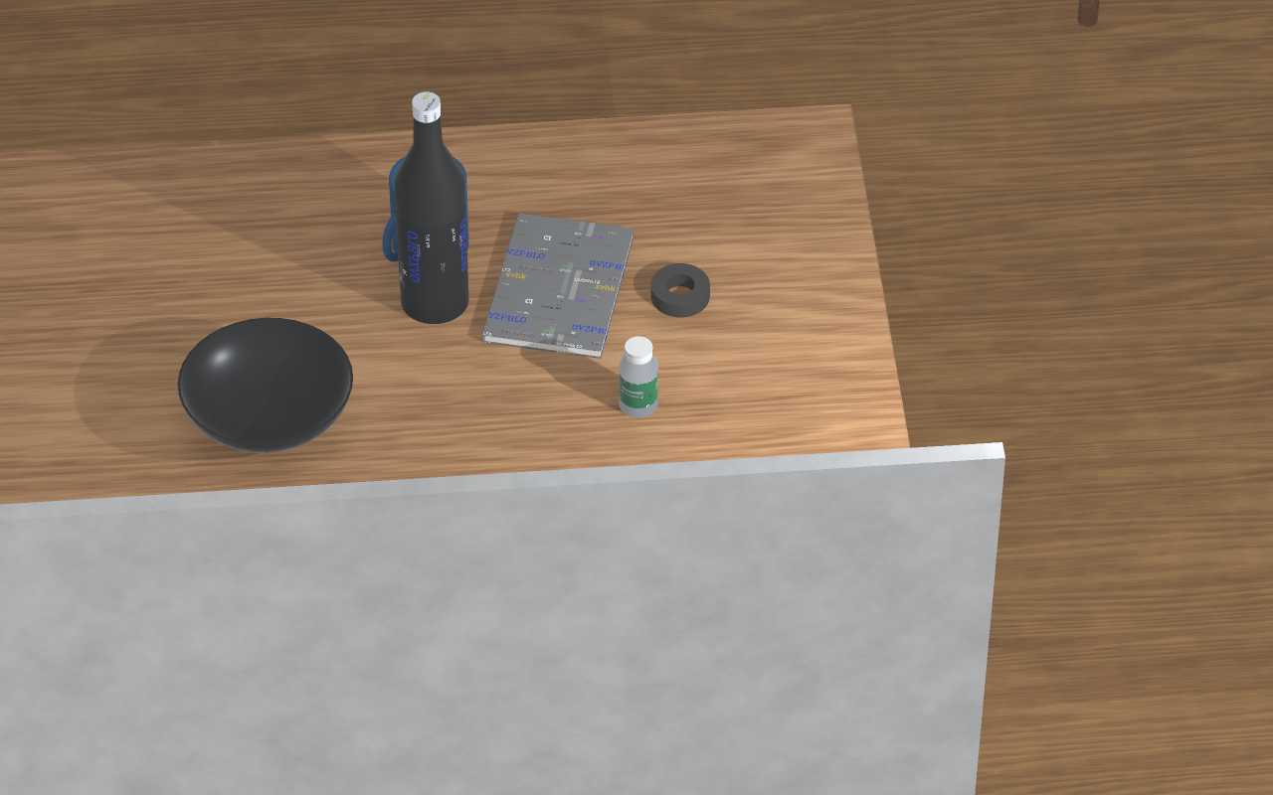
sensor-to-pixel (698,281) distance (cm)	502
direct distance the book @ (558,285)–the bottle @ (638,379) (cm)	21
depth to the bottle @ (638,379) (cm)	486
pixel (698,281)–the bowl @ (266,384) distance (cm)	49
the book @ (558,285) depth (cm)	502
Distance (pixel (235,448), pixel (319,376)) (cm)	15
